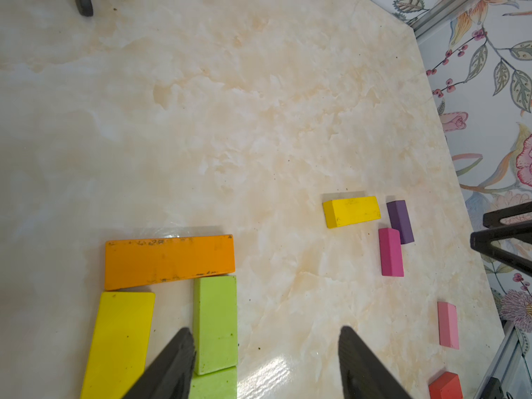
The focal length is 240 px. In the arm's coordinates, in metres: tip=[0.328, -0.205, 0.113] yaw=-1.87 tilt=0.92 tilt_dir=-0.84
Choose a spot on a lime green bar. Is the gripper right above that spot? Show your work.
Lime green bar: at (215, 301)
Where the gripper would land: (197, 316)
Error right in the picture: about 0.012 m
Error up in the picture: about 0.008 m
Picture right, in the arm's axes = (cos(yaw), sin(yaw)) = (cos(-1.87), sin(-1.87)) = (-0.295, -0.956)
Picture up, in the arm's axes = (-sin(yaw), cos(yaw)) = (0.956, -0.295)
Move = error right * picture right + error up * picture up = 0.012 * (-0.295, -0.956) + 0.008 * (0.956, -0.295) = (0.004, -0.014) m
Goal = tip + move = (0.328, -0.205) + (0.004, -0.014) = (0.332, -0.219) m
Length of the move = sqrt(0.004^2 + (-0.014)^2) = 0.015 m
Lined up (within 0.02 m)? 0.015 < 0.02, so yes
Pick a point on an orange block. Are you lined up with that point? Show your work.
Orange block: at (147, 261)
Where the gripper would land: (197, 316)
Error right in the picture: about -0.037 m
Error up in the picture: about 0.034 m
Picture right, in the arm's axes = (cos(yaw), sin(yaw)) = (cos(-1.87), sin(-1.87)) = (-0.295, -0.956)
Picture up, in the arm's axes = (-sin(yaw), cos(yaw)) = (0.956, -0.295)
Move = error right * picture right + error up * picture up = -0.037 * (-0.295, -0.956) + 0.034 * (0.956, -0.295) = (0.043, 0.025) m
Goal = tip + move = (0.328, -0.205) + (0.043, 0.025) = (0.371, -0.180) m
Length of the move = sqrt(0.043^2 + 0.025^2) = 0.050 m
Lined up (within 0.02 m)? 0.050 >= 0.02, so no
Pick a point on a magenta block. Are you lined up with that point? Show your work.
Magenta block: at (389, 236)
Where the gripper would land: (197, 316)
Error right in the picture: about 0.255 m
Error up in the picture: about 0.075 m
Picture right, in the arm's axes = (cos(yaw), sin(yaw)) = (cos(-1.87), sin(-1.87)) = (-0.295, -0.956)
Picture up, in the arm's axes = (-sin(yaw), cos(yaw)) = (0.956, -0.295)
Move = error right * picture right + error up * picture up = 0.255 * (-0.295, -0.956) + 0.075 * (0.956, -0.295) = (-0.004, -0.266) m
Goal = tip + move = (0.328, -0.205) + (-0.004, -0.266) = (0.324, -0.471) m
Length of the move = sqrt((-0.004)^2 + (-0.266)^2) = 0.266 m
Lined up (within 0.02 m)? 0.266 >= 0.02, so no
